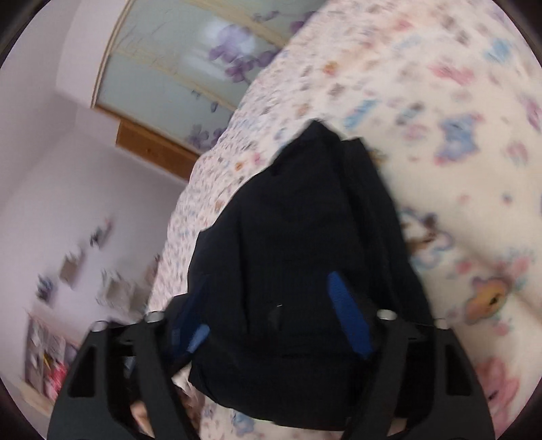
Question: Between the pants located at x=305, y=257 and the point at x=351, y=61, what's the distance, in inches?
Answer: 11 inches

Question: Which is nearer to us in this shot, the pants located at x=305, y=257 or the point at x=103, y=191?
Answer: The pants located at x=305, y=257

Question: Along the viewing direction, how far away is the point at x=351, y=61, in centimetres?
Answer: 23 centimetres

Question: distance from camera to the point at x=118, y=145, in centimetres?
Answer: 267 centimetres

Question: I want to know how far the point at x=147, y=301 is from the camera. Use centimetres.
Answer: 192 centimetres

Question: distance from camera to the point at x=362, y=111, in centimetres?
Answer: 17 centimetres

